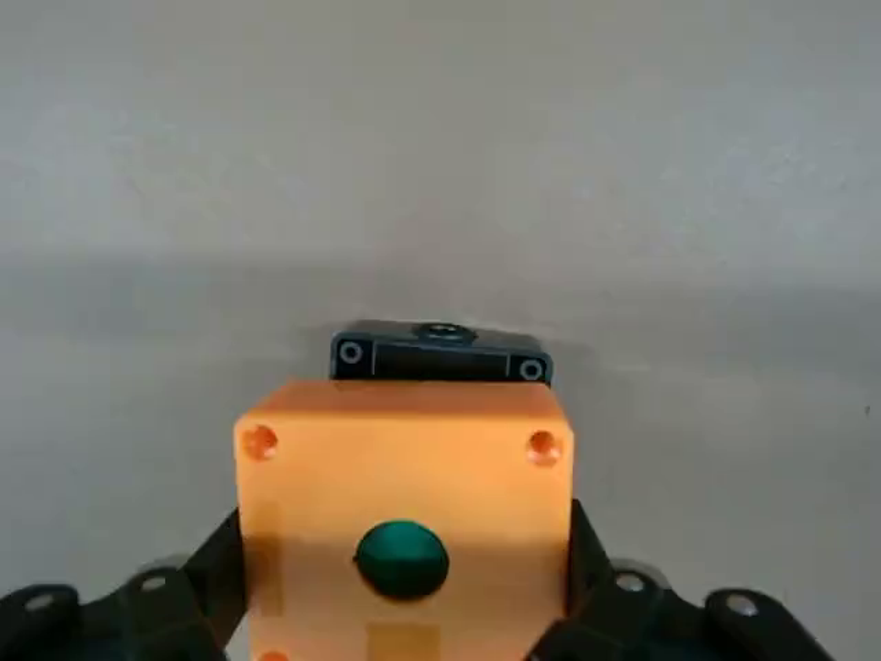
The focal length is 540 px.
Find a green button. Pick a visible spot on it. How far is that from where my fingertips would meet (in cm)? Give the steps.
Where the fingertips would meet: at (414, 511), depth ~ 15.6 cm
Green button: at (399, 559), depth ~ 12.1 cm
Forward = object depth - fingertip depth = 12.1 - 15.6 = -3.5 cm
Right of the fingertips ~ -0.2 cm
Down from the fingertips ~ 0.0 cm
Straight-line distance = sqrt(forward**2 + right**2 + down**2) = sqrt((-3.5)**2 + (-0.2)**2 + 0.0**2) = 3.5 cm
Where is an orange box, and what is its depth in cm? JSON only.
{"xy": [402, 482], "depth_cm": 11.9}
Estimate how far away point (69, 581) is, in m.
0.22
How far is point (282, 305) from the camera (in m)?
0.20
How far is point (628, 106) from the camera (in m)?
0.18
